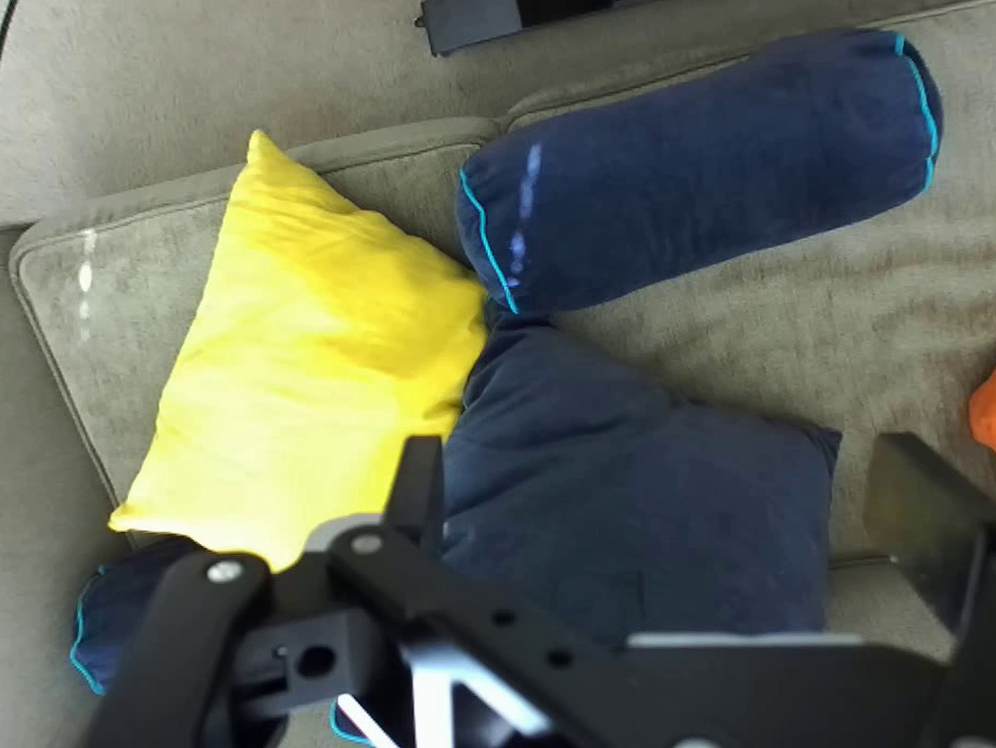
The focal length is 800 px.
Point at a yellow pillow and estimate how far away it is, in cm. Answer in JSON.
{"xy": [310, 369], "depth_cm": 73.7}
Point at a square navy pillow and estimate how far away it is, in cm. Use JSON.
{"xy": [647, 498], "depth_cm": 67.4}
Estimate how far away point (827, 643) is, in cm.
9.9
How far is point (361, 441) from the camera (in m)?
0.737
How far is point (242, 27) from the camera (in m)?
1.237
